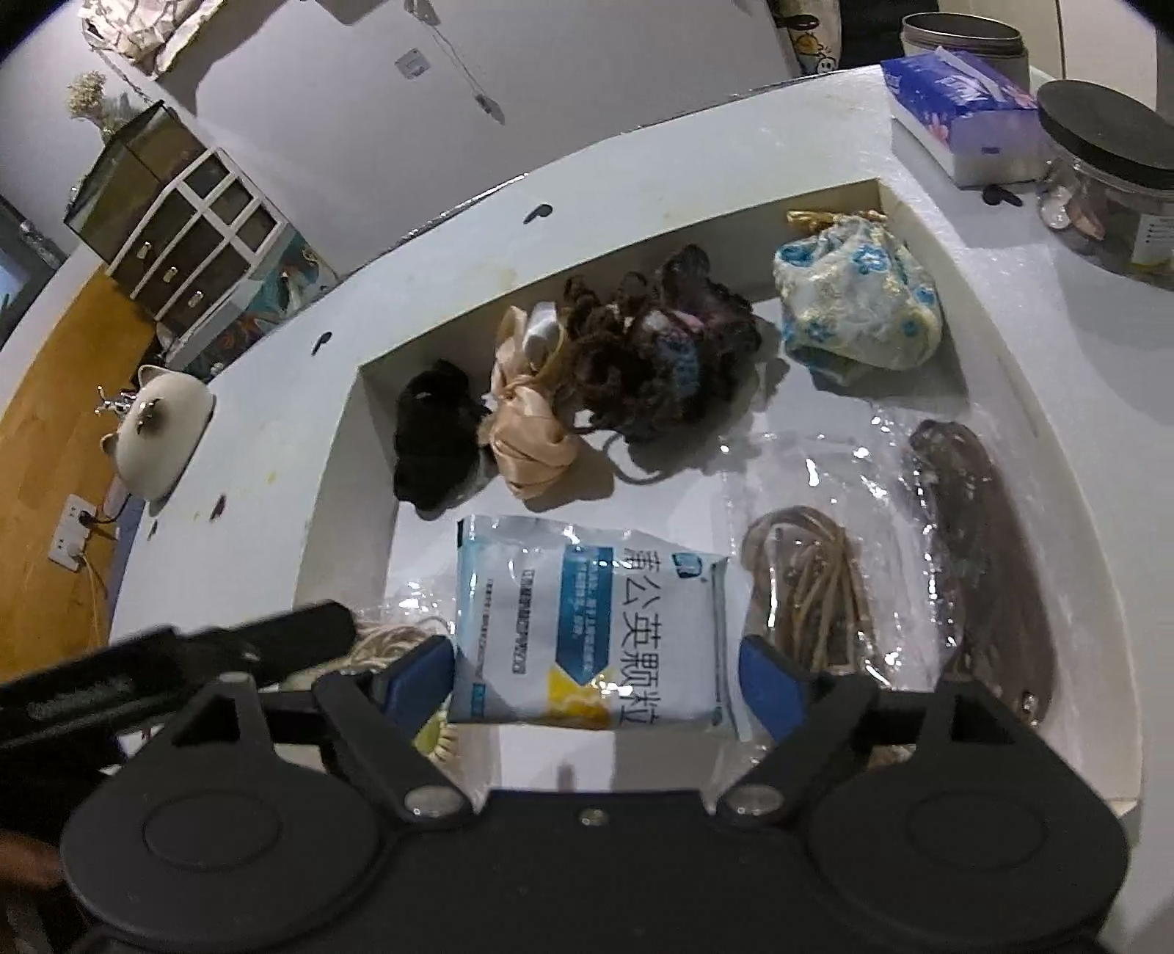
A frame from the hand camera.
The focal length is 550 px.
> From the camera's viewpoint, on which side of the black scrunchie at (431, 440) is the white ceramic pig not located: right or left?
Right
> Sorting objects by depth in ascending order, with depth measured from the camera, which comes last, the white ceramic pig or the dark strip?
The white ceramic pig
> With a depth crop keeping only points farther than some threshold, which of the beige satin scrunchie at (524, 412) or the white ceramic pig could be kept while the other is removed?
The white ceramic pig
> After a quarter turn clockwise of the image, which of the tissue pack or the black scrunchie at (431, 440) lies closer to the right edge?
The tissue pack
> Working leftmost-first in the camera view, which should be grasped before the other, the blue-white sachet at (587, 623) or the dark strip?
The blue-white sachet
> Which side of the tissue pack needs a block so the beige satin scrunchie at (524, 412) can't slide sideways into it, left or right, from the camera's view?
Left
